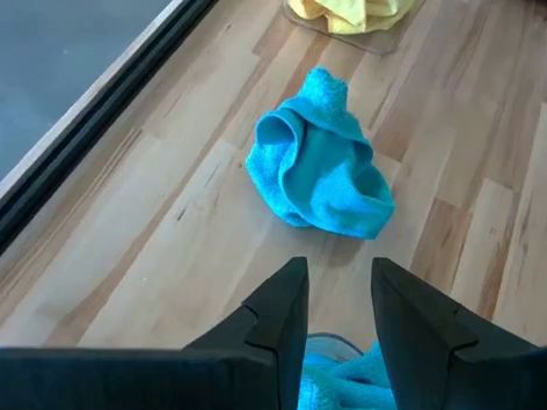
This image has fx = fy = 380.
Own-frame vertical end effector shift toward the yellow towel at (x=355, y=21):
Up.
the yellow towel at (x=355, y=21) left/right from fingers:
4 cm to the right.
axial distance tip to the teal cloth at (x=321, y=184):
21 cm.
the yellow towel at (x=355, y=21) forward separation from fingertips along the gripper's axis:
37 cm.
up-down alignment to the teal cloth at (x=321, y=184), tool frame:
3 cm down.
